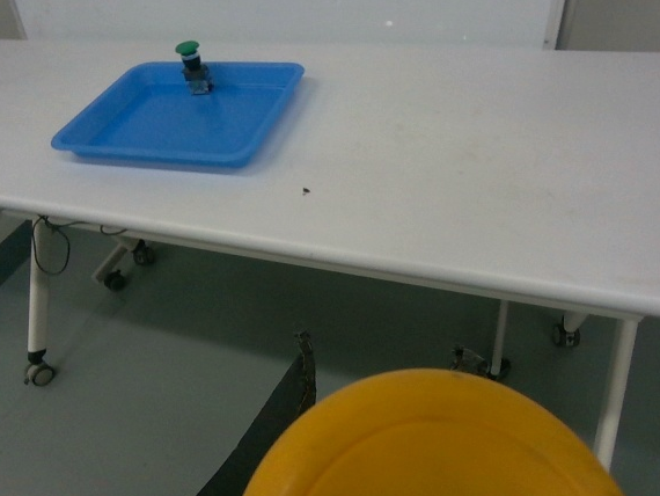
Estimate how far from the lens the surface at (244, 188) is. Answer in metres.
Somewhere near 0.590 metres.
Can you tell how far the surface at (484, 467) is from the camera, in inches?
About 2.7 inches from the camera.
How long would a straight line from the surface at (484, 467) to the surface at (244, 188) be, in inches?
Approximately 21.6 inches.
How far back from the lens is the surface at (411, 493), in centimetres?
About 6.7 centimetres from the camera.
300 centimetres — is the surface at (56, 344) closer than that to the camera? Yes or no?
Yes.
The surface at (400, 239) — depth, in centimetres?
That's 49.7 centimetres.
